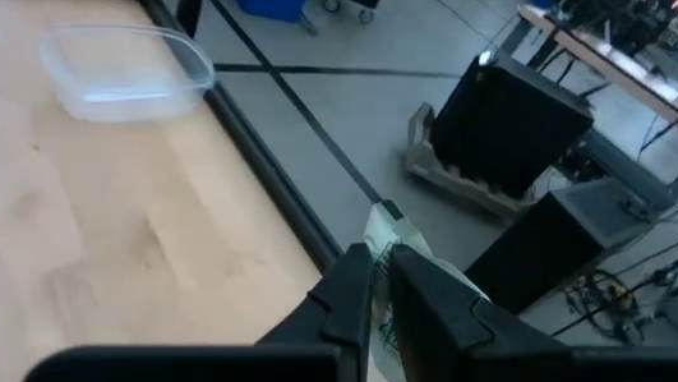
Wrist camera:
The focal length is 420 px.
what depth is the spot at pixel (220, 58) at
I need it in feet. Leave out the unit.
7.0

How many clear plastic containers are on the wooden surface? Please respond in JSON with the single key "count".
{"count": 1}

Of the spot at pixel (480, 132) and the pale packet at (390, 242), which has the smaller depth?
pale packet at (390, 242)

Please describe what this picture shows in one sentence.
A dark gripper holds a pale packet with dark green markings near the edge of a light wooden table bearing a clear plastic container, with black box-shaped equipment and cables on the grey floor beyond.

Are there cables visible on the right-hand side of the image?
Yes, cables are visible on the right-hand side.

